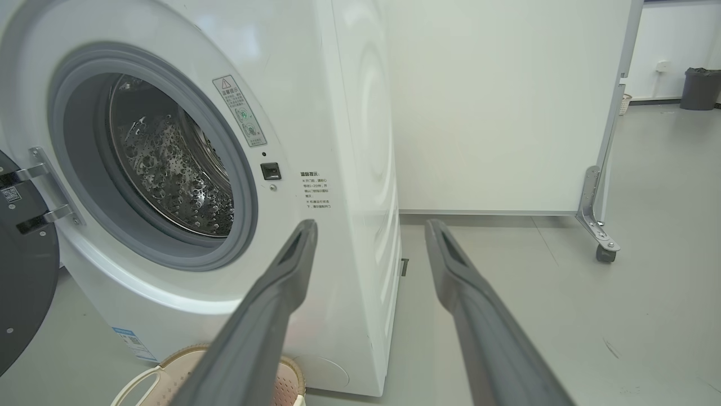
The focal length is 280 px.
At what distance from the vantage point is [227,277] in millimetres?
453

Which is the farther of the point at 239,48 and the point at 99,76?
the point at 99,76

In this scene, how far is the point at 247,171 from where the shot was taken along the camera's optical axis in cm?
34.5

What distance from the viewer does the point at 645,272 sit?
2.347ft

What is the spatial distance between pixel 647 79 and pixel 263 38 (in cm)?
369.2

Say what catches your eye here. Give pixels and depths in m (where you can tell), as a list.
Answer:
- white partition panel (495, 113): 0.797 m
- grey bin (700, 87)

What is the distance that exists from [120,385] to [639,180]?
1963mm

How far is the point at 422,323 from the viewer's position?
0.689 m

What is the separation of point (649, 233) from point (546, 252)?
1.211ft

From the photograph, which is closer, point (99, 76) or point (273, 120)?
point (273, 120)

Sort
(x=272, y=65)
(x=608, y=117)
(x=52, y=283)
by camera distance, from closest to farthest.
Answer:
(x=272, y=65), (x=52, y=283), (x=608, y=117)

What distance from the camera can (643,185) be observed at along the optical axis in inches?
43.75

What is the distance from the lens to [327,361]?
19.13 inches

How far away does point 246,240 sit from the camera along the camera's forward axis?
400mm

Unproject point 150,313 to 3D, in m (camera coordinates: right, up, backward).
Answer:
(-0.398, -0.178, -0.522)

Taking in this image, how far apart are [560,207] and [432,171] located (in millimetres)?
438

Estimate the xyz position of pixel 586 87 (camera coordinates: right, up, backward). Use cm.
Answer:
(61.5, 35.8, -71.3)

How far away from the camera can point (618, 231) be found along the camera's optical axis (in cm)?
88.2
